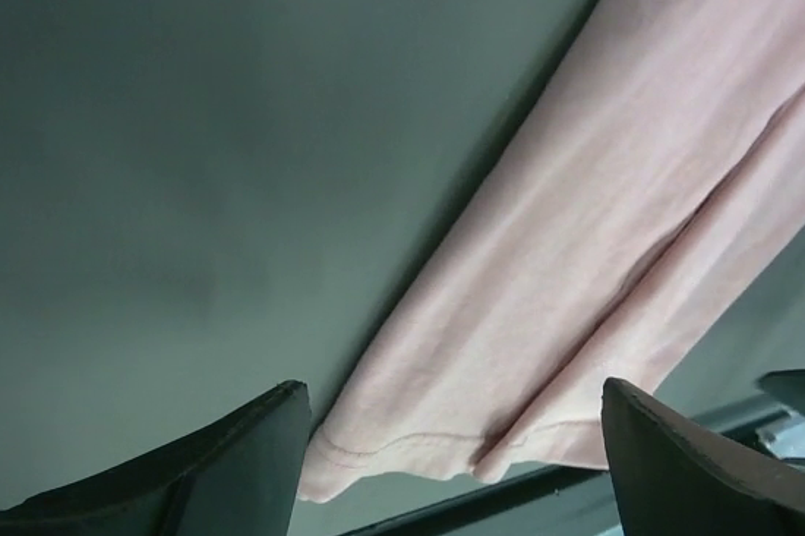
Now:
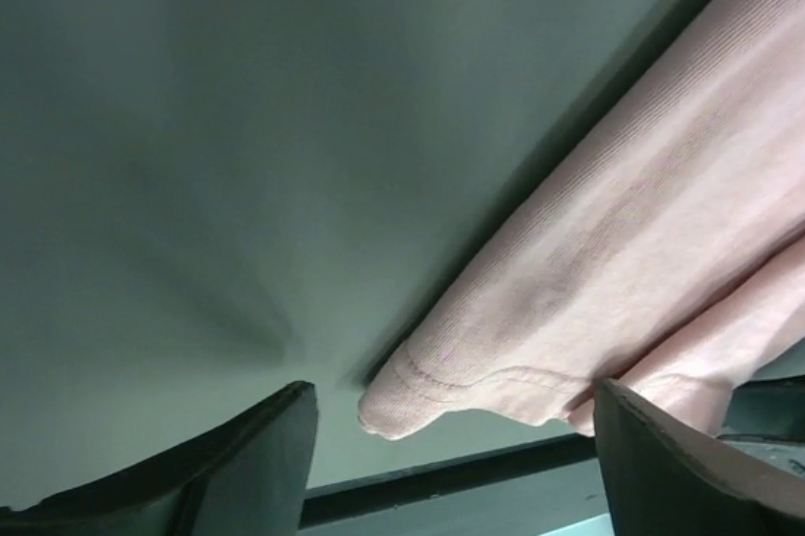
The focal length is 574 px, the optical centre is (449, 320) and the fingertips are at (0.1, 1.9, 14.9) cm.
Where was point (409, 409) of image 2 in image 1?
[330, 477]
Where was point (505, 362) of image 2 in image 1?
[402, 431]
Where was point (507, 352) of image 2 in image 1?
[399, 423]
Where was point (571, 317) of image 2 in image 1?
[449, 390]
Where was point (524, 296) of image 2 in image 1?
[403, 380]
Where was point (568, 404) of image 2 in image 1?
[470, 459]
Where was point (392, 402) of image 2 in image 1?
[317, 472]
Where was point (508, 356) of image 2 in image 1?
[402, 426]
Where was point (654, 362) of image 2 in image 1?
[532, 416]
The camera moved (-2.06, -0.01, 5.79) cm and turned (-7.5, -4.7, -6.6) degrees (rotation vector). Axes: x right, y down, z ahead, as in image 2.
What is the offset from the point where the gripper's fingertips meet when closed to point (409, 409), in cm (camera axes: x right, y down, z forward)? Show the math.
Match in image 1: (330, 477)
Lens distortion: small
Without the rotation = (330, 477) rotated by (7.5, 4.7, 6.6) degrees = (368, 386)
Parallax in x = 368 - 409 = -41 px
Pixels from centre = 368 - 449 = -81 px
Depth = (focal length × move right - pixels from centre × move ahead) / parallax = (574 × (-2.06) - (-81) × 5.79) / (-41) = (-1182.44 - (-468.99)) / (-41) = -713.45 / (-41) = 17.4 cm
Right of the camera = (x - centre x) × depth / focal length = (409 - 449) × 17.4 / 574 = -1.2 cm
Down from the camera = (y - centre y) × depth / focal length = (409 - 320) × 17.4 / 574 = 2.7 cm
From the fingertips = (right, down, depth) - fingertips = (-1.2, 2.7, 17.4) - (0.1, 1.9, 14.9) = (-1.3, 0.8, 2.5) cm
If I closed now, would that point be between the fingertips? no
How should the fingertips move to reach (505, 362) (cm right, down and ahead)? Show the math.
Match in image 1: (402, 431)
Lens distortion: small
Without the rotation = (402, 431) rotated by (7.5, 4.7, 6.6) degrees = (442, 351)
Parallax in x = 442 - 505 = -63 px
Pixels from centre = 442 - 449 = -7 px
Depth = (focal length × move right - pixels from centre × move ahead) / parallax = (574 × (-2.06) - (-7) × 5.79) / (-63) = (-1182.44 - (-40.53)) / (-63) = -1141.91 / (-63) = 18.1 cm
Right of the camera = (x - centre x) × depth / focal length = (505 - 449) × 18.1 / 574 = 1.8 cm
Down from the camera = (y - centre y) × depth / focal length = (362 - 320) × 18.1 / 574 = 1.3 cm
From the fingertips = (right, down, depth) - fingertips = (1.8, 1.3, 18.1) - (0.1, 1.9, 14.9) = (1.7, -0.6, 3.2) cm
If I closed now, would that point be between the fingertips? no
